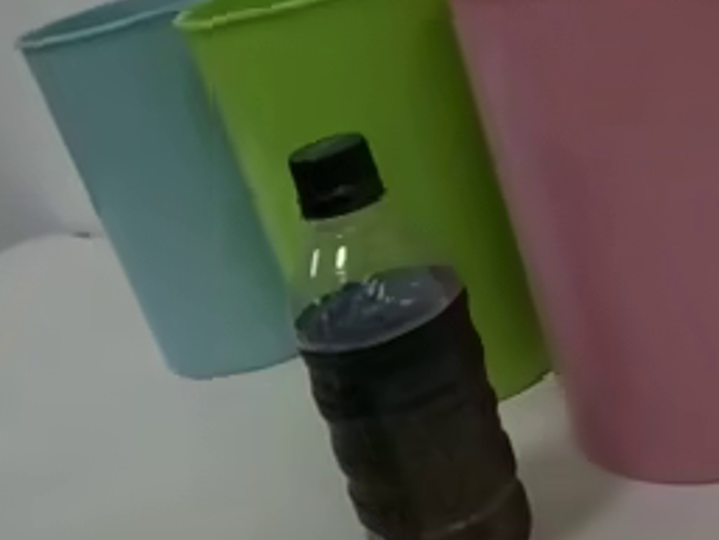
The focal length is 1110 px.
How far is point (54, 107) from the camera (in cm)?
62.8
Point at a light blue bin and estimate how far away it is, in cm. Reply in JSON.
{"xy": [127, 102], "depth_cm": 59.9}
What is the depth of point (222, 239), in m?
0.647
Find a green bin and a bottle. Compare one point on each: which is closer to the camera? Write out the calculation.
Green bin: pixel (379, 46), depth ≈ 48.2 cm
Bottle: pixel (393, 356), depth ≈ 39.3 cm
Compare the depths: 39.3 < 48.2
Answer: bottle
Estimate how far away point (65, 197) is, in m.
1.058
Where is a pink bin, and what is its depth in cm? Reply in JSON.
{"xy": [672, 138], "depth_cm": 39.5}
